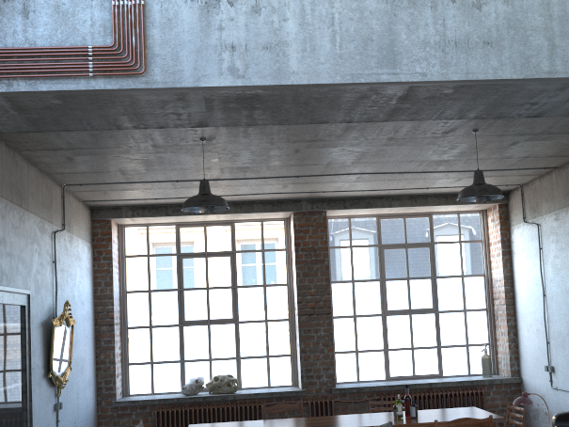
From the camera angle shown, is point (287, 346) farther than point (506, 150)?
Yes

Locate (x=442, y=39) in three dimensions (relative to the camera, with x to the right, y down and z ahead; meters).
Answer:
(1.02, -1.13, 5.39)

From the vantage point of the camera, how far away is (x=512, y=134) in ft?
30.7

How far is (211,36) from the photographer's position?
532 centimetres

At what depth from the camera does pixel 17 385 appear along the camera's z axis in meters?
6.45

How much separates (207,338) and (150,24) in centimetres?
937

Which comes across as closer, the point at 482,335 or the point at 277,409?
the point at 277,409

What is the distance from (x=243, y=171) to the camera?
10871 mm

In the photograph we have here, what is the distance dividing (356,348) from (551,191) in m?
4.34

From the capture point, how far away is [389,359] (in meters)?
14.2

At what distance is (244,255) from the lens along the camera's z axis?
14.3 metres

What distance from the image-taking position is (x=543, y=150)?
407 inches

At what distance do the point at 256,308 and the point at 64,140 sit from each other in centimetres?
625

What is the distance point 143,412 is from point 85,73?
8889 mm

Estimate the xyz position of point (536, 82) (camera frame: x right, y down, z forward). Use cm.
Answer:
(167, -87, 550)

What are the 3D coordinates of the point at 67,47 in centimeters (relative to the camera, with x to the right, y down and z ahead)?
(-134, -102, 523)

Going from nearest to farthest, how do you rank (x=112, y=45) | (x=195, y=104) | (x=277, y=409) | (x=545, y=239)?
1. (x=112, y=45)
2. (x=195, y=104)
3. (x=277, y=409)
4. (x=545, y=239)

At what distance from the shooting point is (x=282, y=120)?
625 centimetres

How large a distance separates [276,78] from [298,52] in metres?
0.23

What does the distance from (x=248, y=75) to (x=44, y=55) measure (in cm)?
126

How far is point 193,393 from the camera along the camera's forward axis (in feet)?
43.9

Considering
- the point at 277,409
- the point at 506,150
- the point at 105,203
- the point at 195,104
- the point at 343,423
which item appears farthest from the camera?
the point at 105,203
